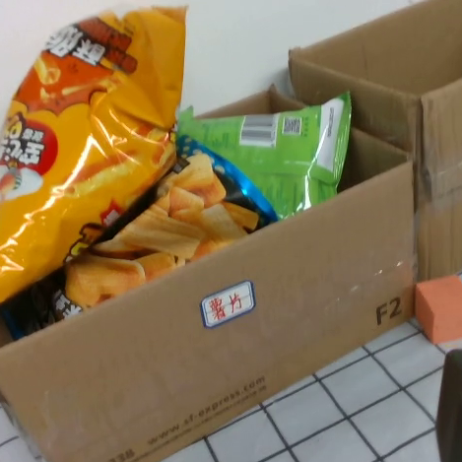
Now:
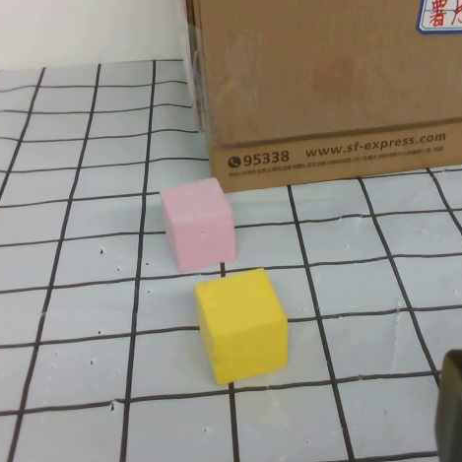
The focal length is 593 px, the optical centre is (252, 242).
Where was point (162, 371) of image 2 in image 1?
out of view
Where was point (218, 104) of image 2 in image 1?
[49, 450]
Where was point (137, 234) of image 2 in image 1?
out of view
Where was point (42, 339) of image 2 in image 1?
out of view
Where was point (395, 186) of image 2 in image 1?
[237, 435]
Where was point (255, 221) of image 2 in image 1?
out of view
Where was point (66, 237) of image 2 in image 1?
out of view
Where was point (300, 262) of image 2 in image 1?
out of view
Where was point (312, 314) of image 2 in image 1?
out of view
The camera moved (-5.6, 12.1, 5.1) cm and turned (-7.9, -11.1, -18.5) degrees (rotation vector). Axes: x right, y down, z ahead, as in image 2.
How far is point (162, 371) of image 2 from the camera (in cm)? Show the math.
Match in image 1: out of view, so can't triangulate
Depth ≈ 28.9 cm
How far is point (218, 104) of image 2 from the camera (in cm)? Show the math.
Match in image 1: (49, 450)
Lens distortion: small
With the camera's turn undone = (49, 450) rotated by (7.9, 11.1, 18.5) degrees = (136, 304)
Shift in y = 304 − 104 = 200 px
Pixels from centre = 304 − 242 = 62 px
Depth = (focal length × move down − pixels from centre × move ahead) ÷ shift = (593 × 12.1 − 62 × 5.1) ÷ 200 = (7175.3 − 316.2) ÷ 200 = 6859.1 ÷ 200 = 34.3 cm
